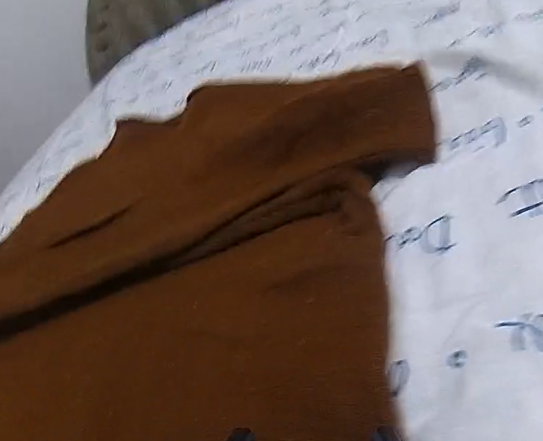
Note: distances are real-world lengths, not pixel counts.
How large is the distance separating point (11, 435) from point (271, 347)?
15.2 centimetres

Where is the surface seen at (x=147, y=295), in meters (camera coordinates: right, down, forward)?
(-0.066, 0.038, 0.276)

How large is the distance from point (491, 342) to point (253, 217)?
14.5 cm

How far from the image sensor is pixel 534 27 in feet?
0.98

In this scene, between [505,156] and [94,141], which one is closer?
[505,156]

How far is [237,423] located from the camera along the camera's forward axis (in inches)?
6.89

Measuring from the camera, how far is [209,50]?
2.029ft

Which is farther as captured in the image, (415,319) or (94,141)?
(94,141)

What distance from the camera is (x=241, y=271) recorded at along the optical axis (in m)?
0.25

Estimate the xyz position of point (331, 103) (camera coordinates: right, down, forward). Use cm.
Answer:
(3.2, -6.5, 29.1)

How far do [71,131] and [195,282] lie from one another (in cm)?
48.0

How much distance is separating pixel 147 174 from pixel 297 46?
19.4 cm

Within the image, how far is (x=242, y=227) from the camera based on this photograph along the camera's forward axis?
0.883 ft

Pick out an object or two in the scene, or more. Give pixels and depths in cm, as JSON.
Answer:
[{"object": "brown garment", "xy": [180, 293], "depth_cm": 26.1}]

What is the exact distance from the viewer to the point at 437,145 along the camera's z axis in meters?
0.25

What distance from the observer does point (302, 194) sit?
0.26 m

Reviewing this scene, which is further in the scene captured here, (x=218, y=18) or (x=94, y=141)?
(x=218, y=18)

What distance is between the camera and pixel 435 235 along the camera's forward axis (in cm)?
20.6
